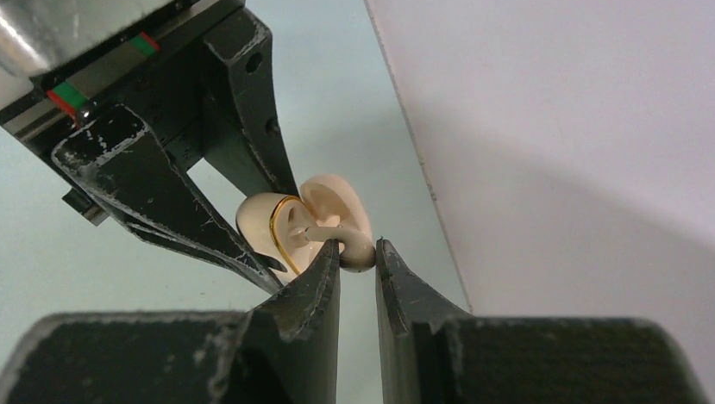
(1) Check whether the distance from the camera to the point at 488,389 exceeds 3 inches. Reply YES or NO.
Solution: NO.
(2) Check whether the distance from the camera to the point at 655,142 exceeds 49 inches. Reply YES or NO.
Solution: NO.
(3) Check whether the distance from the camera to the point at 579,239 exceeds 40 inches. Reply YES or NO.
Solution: NO.
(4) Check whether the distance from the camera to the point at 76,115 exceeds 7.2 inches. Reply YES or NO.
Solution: NO.
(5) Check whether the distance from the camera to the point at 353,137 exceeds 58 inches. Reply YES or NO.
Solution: NO.
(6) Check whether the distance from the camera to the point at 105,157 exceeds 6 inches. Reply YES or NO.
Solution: NO.
